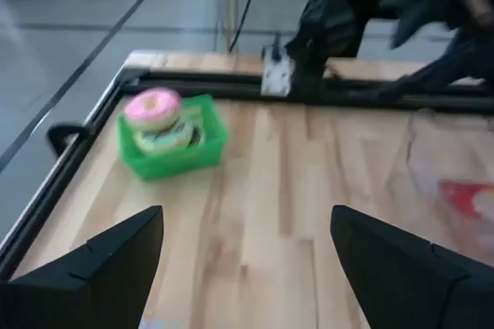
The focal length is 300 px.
- lateral correction for the basket at x=172, y=161: left
- TCP advance needed to reach the basket at x=172, y=161: 0.317 m
